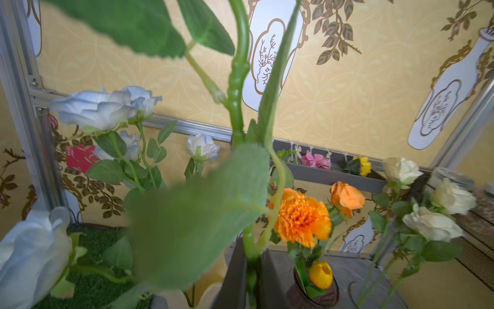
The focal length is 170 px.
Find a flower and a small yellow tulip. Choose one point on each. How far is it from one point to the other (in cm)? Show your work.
Flower: at (436, 226), depth: about 32.1 cm
Small yellow tulip: at (321, 274), depth: about 26.7 cm
Offset in the image plane: about 24.2 cm
Depth offset = 32.1 - 26.7 = 5.4 cm
Straight-line distance = sqrt(offset in the image plane^2 + depth offset^2) = sqrt(24.2^2 + 5.4^2) = 24.8 cm
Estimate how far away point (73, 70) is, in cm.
40.7
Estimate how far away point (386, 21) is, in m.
0.431
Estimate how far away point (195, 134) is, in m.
0.469
